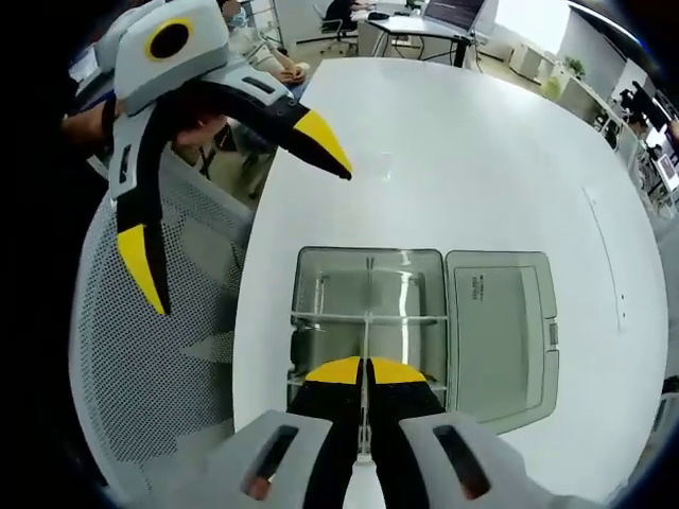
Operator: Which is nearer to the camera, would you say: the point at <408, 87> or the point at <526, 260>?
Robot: point at <526, 260>
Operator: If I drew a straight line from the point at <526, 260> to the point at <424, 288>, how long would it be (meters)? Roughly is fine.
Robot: 0.11
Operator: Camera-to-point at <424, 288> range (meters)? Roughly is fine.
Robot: 0.21
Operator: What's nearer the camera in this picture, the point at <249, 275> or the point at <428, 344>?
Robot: point at <428, 344>
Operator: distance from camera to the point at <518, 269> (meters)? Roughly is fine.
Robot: 0.17
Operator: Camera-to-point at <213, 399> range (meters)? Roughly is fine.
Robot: 0.18
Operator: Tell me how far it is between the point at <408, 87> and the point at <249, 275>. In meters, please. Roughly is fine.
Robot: 0.46
